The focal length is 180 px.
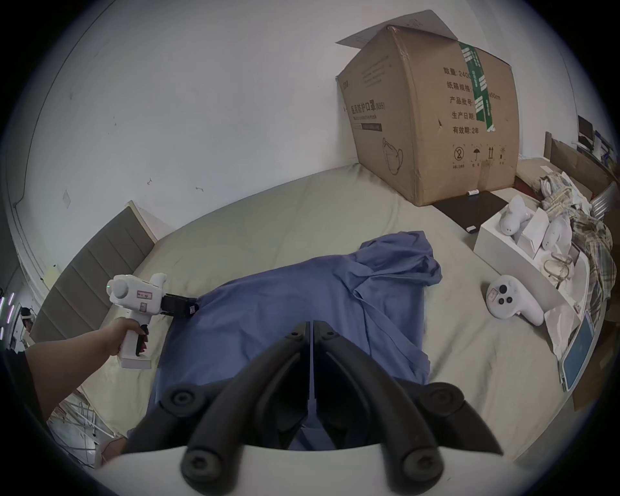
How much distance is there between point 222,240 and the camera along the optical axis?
62.8 centimetres

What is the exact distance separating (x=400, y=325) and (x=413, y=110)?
1.485 feet

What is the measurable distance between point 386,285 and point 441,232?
0.700 ft

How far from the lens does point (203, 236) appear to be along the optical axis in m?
0.732

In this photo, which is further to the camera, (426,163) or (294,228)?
(294,228)

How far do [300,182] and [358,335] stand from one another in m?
0.804

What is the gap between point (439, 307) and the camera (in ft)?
0.753

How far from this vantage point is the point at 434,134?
0.328m

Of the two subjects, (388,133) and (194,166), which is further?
(194,166)

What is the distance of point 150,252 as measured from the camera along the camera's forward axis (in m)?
0.928

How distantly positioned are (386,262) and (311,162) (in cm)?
80.0

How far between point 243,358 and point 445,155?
2.077ft

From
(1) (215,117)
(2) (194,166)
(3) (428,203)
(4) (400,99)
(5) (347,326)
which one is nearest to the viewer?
(5) (347,326)

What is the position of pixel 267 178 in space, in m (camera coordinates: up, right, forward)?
(0.391, -0.238, 0.958)

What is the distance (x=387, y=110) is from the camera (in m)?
0.407

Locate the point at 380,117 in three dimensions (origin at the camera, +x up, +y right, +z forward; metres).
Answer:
(0.428, 0.231, 0.469)

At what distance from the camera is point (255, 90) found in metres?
0.664

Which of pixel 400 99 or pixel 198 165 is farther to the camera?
pixel 198 165

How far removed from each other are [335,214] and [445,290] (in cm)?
36.8

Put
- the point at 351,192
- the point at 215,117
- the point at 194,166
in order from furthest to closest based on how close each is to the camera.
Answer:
the point at 194,166 > the point at 215,117 > the point at 351,192

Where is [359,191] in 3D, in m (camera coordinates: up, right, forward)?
(0.205, 0.179, 0.619)

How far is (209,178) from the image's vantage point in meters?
0.912

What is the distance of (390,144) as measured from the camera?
0.487 metres
